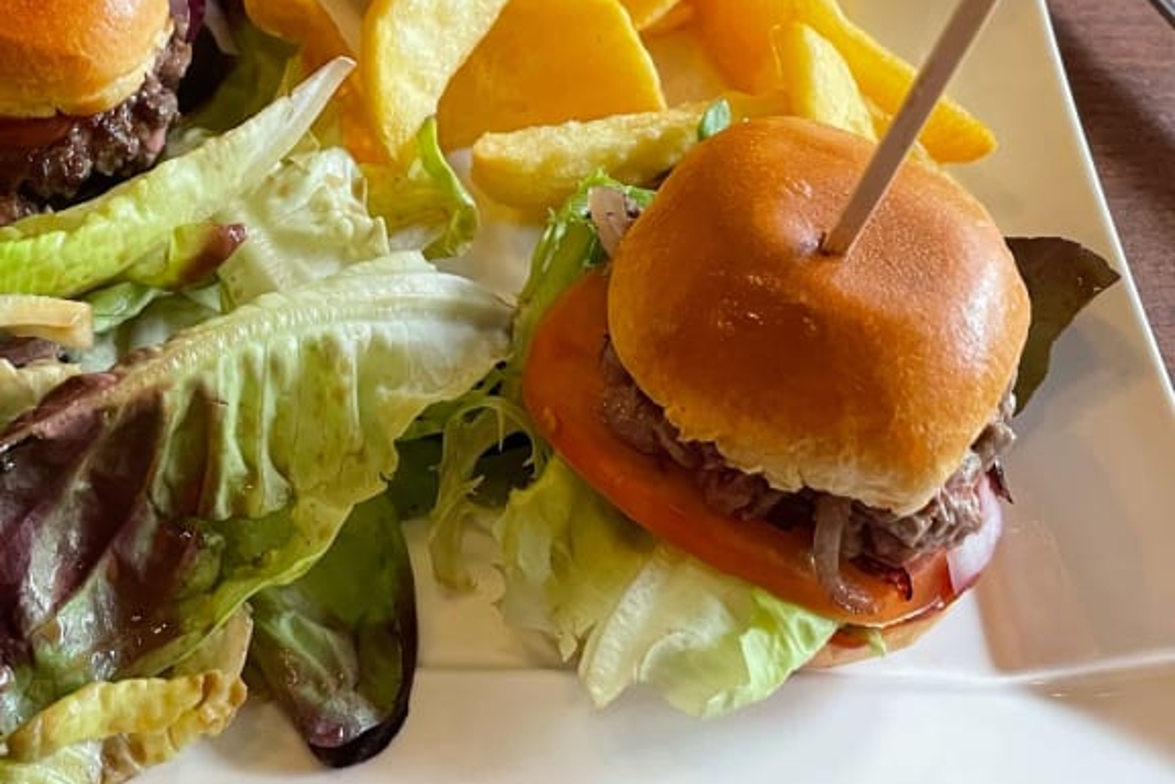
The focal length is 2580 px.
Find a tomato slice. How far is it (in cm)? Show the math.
Position in the image: (676, 488)
Edge pixels: (529, 358), (892, 623)
Apparent size = √((892 - 529)² + (623 - 358)²) = 449 px
Physical size ≈ 6.9 cm
Depth = focal length × physical size / apparent size = 2580 × 6.9 / 449 = 39.6 cm
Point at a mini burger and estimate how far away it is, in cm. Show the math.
Position in the image: (798, 378)
Edge pixels: (651, 203), (969, 582)
Apparent size = √((969 - 651)² + (582 - 203)²) = 495 px
Physical size ≈ 7.5 cm
Depth = focal length × physical size / apparent size = 2580 × 7.5 / 495 = 39.1 cm
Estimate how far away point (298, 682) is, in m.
0.392
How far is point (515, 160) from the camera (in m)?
0.438
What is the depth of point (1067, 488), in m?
0.424
